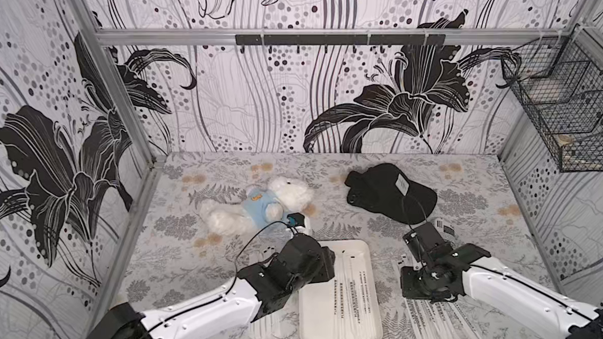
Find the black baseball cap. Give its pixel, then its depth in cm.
(384, 189), 107.4 cm
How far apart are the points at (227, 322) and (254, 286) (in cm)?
6.9
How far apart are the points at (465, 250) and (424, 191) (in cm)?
50.3
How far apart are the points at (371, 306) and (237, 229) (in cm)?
38.5
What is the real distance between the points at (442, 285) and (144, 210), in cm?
88.9
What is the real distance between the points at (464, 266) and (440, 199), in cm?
55.1
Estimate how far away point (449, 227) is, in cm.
102.2
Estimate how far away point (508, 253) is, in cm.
100.8
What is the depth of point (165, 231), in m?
1.063
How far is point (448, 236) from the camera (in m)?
1.006
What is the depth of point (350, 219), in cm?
108.9
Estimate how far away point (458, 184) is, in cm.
116.7
